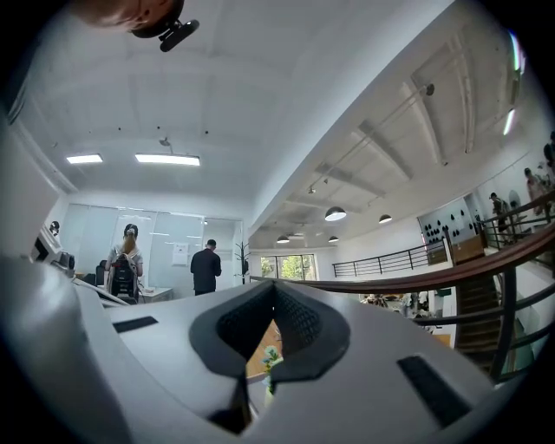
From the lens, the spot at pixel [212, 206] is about 3.14 m away.
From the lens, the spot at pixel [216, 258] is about 2.14 m away.
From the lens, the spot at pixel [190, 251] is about 2.58 m away.
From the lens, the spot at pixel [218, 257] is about 2.19 m away.
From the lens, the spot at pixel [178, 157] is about 1.80 m away.
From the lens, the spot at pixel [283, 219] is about 6.55 m away.
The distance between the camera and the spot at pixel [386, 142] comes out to 2.64 m.
